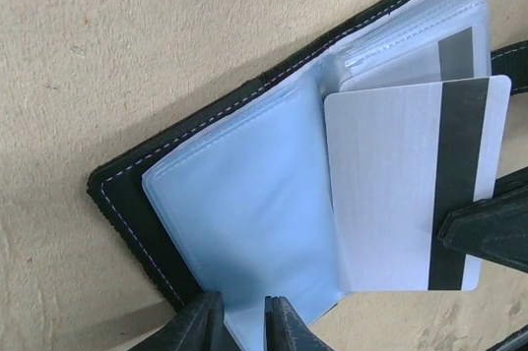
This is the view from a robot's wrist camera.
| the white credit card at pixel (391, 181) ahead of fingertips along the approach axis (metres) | 0.03 |
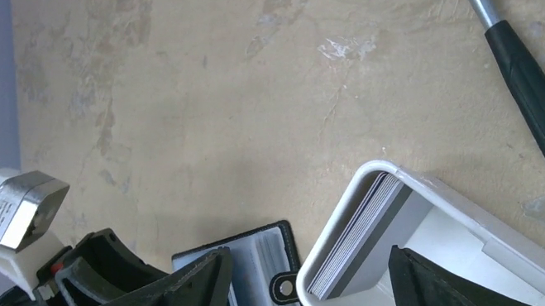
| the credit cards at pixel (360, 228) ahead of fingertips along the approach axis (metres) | 0.04 |
